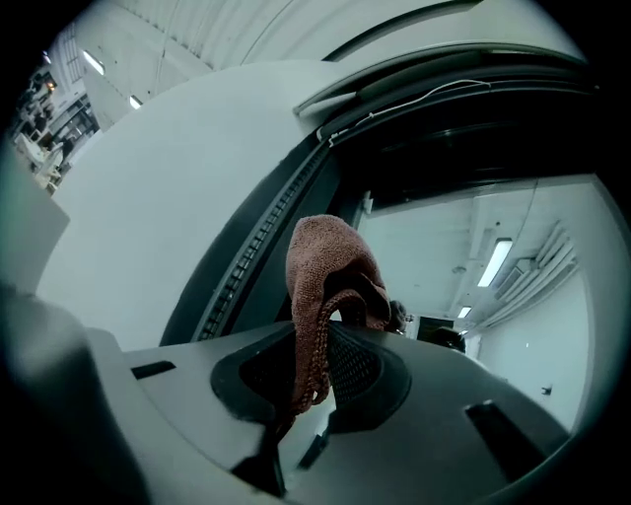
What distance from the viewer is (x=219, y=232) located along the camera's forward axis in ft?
0.636

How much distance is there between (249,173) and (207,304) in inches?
8.43

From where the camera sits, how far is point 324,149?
0.992ft

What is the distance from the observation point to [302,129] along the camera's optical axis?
30.6cm

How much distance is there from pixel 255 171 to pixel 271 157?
5.0 centimetres

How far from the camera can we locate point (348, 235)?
0.100m

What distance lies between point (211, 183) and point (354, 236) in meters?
0.217

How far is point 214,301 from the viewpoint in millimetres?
153

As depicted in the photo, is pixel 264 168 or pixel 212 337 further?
pixel 264 168

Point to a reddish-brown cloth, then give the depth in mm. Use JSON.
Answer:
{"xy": [330, 266], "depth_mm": 91}

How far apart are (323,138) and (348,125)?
71 mm

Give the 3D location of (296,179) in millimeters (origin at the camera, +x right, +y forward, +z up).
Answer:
(-37, 247, 128)

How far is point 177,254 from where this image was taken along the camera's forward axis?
15.3cm

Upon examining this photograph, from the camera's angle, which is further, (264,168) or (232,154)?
(264,168)

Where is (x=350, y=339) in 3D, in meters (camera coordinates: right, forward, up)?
(0.018, 0.072, -0.048)

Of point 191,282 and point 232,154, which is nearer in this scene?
point 191,282

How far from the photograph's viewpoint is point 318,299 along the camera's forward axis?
87 millimetres

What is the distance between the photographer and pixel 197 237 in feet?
0.564
